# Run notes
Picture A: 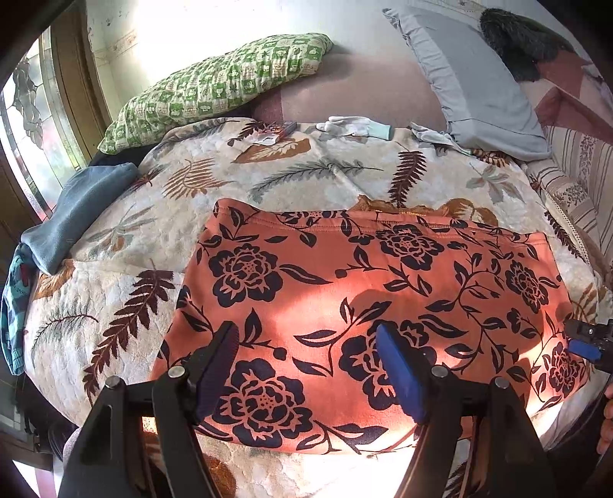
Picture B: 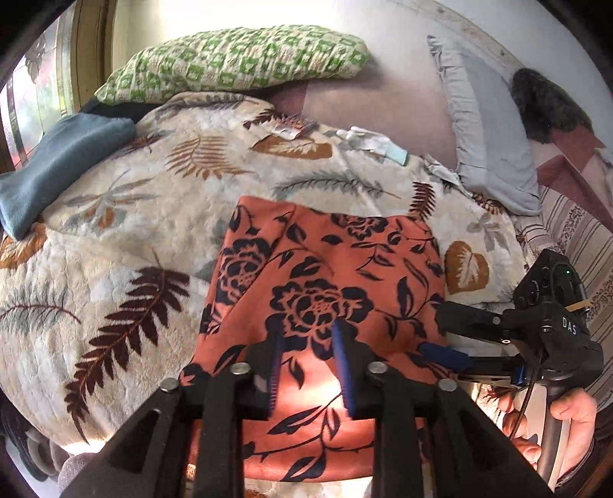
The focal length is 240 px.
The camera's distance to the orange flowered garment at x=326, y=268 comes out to 196 millimeters.
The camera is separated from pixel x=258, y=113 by 445 millimeters.
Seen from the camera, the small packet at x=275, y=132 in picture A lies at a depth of 475 millimeters.
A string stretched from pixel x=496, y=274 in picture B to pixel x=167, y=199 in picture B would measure 576 millimeters.
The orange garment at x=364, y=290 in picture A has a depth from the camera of 199 millimeters.
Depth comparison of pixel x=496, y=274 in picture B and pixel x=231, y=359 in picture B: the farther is pixel x=496, y=274 in picture B.
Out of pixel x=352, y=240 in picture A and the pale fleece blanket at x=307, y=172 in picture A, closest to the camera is pixel x=352, y=240 in picture A.
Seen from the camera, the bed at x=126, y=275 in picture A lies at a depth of 238 millimeters.
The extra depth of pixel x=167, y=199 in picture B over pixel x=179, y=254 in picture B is 40 millimeters.
